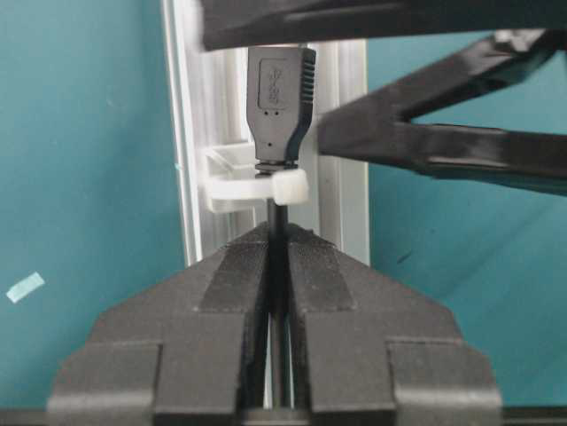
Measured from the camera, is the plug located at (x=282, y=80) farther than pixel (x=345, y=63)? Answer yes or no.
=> No
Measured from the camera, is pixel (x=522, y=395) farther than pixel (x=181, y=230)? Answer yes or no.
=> Yes
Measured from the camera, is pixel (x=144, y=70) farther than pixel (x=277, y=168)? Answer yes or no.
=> Yes
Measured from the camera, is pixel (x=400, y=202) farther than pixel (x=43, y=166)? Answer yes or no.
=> Yes
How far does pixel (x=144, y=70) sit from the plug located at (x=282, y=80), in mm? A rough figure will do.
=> 65
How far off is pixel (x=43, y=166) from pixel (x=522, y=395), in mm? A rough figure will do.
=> 232
